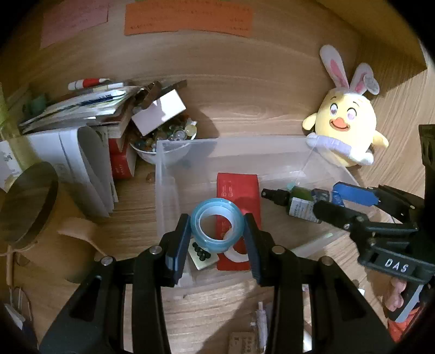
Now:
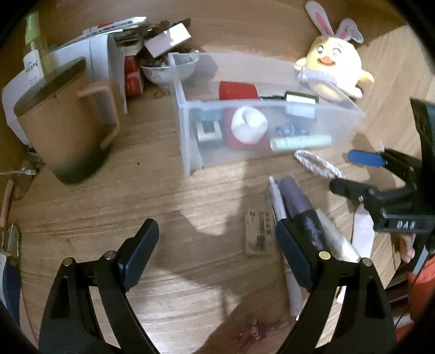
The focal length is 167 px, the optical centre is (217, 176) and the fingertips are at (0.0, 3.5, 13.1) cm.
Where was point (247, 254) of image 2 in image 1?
out of view
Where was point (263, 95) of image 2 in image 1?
[266, 187]
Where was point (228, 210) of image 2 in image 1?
[216, 330]
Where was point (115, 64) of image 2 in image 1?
[96, 155]
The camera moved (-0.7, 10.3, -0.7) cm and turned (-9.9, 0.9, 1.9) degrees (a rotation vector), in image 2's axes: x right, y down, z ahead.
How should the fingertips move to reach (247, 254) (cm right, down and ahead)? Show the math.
Same point in image 1: out of view, so can't triangulate
Depth by eye ≈ 11.5 cm
Right of the camera ≈ 2.3 cm
Down from the camera ≈ 5.9 cm
Offset = (right, down, depth) - fingertips = (2.3, 5.9, 11.5) - (0.0, 3.5, 13.1) = (2.3, 2.4, -1.6) cm
Would closing now pinch that exact spot? no
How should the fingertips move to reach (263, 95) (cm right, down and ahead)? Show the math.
Same point in image 1: (266, 187)
Lens distortion: too large to triangulate
Depth by eye ≈ 25.9 cm
Right of the camera ≈ 8.1 cm
Down from the camera ≈ -14.0 cm
Offset = (right, down, depth) - fingertips = (8.1, -14.0, 25.9) - (0.0, 3.5, 13.1) = (8.1, -17.5, 12.8) cm
Would closing now pinch that exact spot? no
